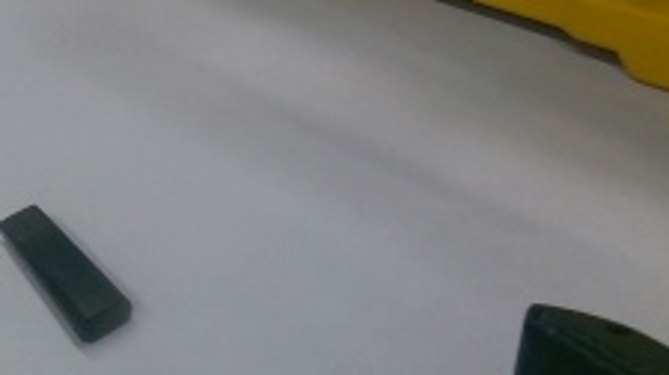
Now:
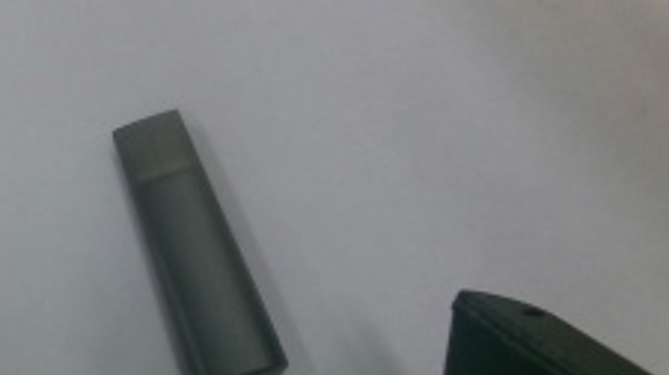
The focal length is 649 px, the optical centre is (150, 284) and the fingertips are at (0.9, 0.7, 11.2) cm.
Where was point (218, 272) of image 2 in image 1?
[76, 269]
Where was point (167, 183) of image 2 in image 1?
[35, 236]
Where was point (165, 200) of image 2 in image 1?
[37, 245]
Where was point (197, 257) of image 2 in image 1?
[62, 265]
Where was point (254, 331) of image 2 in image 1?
[104, 289]
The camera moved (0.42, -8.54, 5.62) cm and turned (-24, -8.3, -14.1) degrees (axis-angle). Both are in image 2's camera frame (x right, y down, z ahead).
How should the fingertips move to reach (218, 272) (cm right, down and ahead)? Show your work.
In image 1: (76, 269)
Lens distortion: small
With the camera's turn undone = (76, 269) rotated by (24, 8.3, 14.1) degrees = (211, -28)
Disparity in y = -28 - 272 = -300 px
Pixels from centre = -28 - 284 = -312 px
Depth = (focal length * move down - pixels from centre * move ahead) / disparity = (649 * (-8.54) - (-312) * 5.62) / (-300) = (-5542.46 - (-1753.44)) / (-300) = -3789.02 / (-300) = 12.6 cm
Right of the camera = (x - centre x) * depth / focal length = (218 - 150) * 12.6 / 649 = 1.3 cm
Down from the camera = (y - centre y) * depth / focal length = (272 - 284) * 12.6 / 649 = -0.2 cm
From the fingertips = (right, down, depth) - fingertips = (1.3, -0.2, 12.6) - (0.9, 0.7, 11.2) = (0.4, -0.9, 1.4) cm
Between the fingers? no
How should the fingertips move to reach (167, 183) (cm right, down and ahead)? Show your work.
In image 1: (35, 236)
Lens distortion: small
With the camera's turn undone = (35, 236) rotated by (24, 8.3, 14.1) degrees = (175, -78)
Disparity in y = -78 - 183 = -261 px
Pixels from centre = -78 - 284 = -362 px
Depth = (focal length * move down - pixels from centre * move ahead) / disparity = (649 * (-8.54) - (-362) * 5.62) / (-261) = (-5542.46 - (-2034.44)) / (-261) = -3508.02 / (-261) = 13.4 cm
Right of the camera = (x - centre x) * depth / focal length = (167 - 150) * 13.4 / 649 = 0.4 cm
Down from the camera = (y - centre y) * depth / focal length = (183 - 284) * 13.4 / 649 = -2.1 cm
From the fingertips = (right, down, depth) - fingertips = (0.4, -2.1, 13.4) - (0.9, 0.7, 11.2) = (-0.5, -2.8, 2.2) cm
Between the fingers? no
